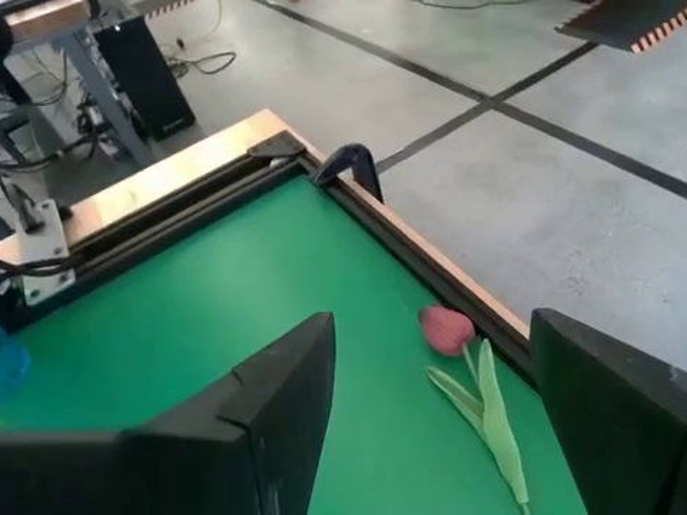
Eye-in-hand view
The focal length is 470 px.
Range to the spot at pixel 649,302 in metres? Roughly is fine. -> 1.24 meters
Determine whether the spot at pixel 344,417 or the spot at pixel 543,208 is closer to the camera. -> The spot at pixel 344,417
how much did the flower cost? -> can't tell from the photo
What's the z-distance of the spot at pixel 228,336 from the camera in metres? Roughly is fine. -> 0.44 meters
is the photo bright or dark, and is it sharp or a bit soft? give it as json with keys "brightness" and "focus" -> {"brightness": "bright", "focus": "a bit soft"}
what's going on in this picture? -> a gripper's dark fingers are over a green work surface with a fake-looking pink tulip lying on it, with a grey floor and some cables in the background.
does the point at 351,163 exceed 1 meter in distance from the camera -> No
